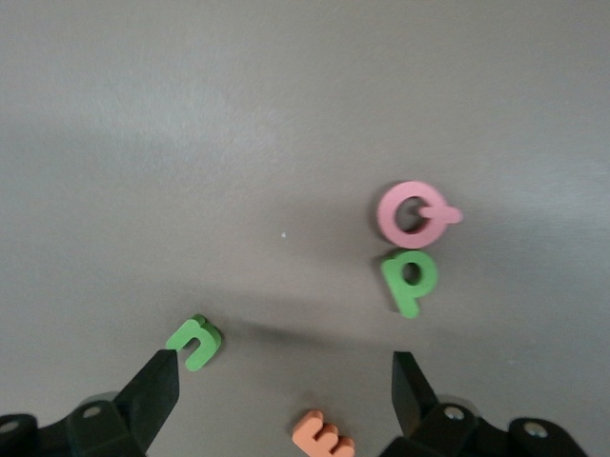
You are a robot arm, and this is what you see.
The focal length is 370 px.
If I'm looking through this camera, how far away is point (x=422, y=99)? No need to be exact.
That's 0.18 m.

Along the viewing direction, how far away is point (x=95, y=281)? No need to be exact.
Depth: 0.21 m.

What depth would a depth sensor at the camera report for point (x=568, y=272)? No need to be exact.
I'd say 0.19 m.

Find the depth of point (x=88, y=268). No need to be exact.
Roughly 0.20 m from the viewpoint.

